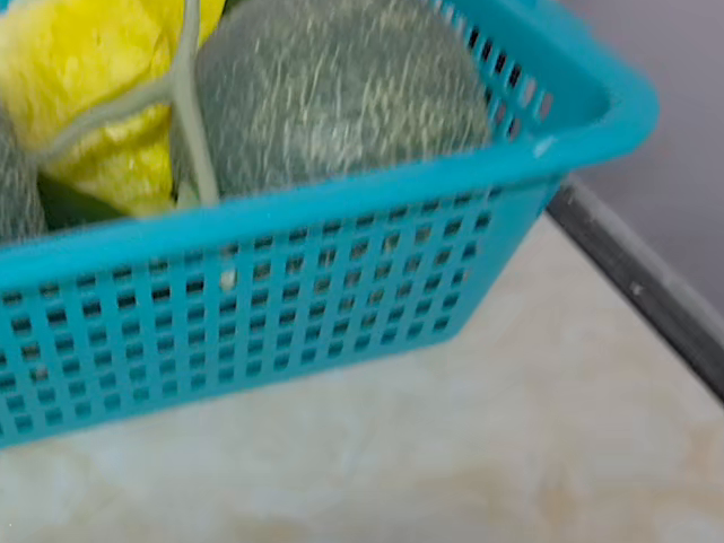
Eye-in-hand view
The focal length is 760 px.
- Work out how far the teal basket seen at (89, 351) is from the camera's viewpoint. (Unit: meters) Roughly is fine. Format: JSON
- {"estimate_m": 0.23}
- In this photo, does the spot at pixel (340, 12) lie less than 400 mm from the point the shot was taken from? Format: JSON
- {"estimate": true}
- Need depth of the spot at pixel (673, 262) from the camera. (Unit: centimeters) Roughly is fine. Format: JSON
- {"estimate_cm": 44}
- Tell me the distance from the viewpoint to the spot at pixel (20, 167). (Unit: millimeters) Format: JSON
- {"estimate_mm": 226}
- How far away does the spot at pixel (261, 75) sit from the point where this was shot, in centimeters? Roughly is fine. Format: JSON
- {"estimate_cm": 25}
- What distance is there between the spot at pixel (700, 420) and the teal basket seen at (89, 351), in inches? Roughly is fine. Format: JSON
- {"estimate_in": 9}
